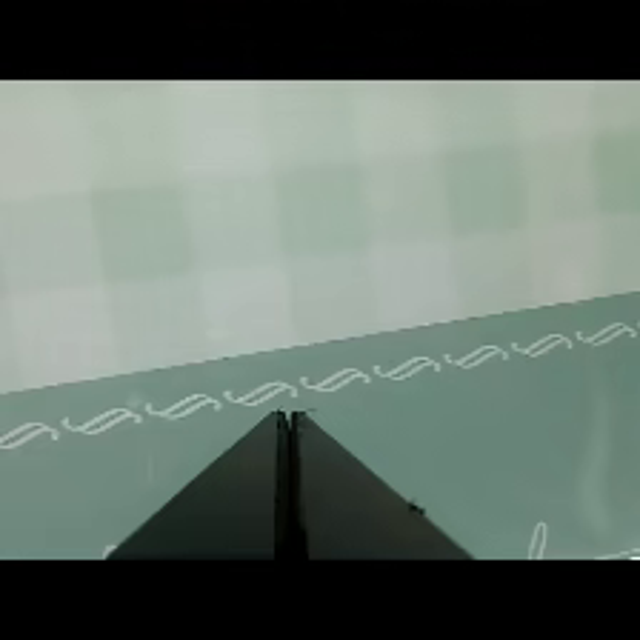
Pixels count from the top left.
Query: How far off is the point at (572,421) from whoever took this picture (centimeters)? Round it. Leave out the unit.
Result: 34
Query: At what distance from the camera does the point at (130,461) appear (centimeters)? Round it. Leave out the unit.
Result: 30
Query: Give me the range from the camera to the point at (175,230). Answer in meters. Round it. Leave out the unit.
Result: 0.29
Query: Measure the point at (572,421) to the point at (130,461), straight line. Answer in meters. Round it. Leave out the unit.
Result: 0.21
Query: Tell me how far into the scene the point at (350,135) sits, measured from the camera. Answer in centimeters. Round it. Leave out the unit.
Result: 31
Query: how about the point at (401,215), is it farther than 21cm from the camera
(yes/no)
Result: yes
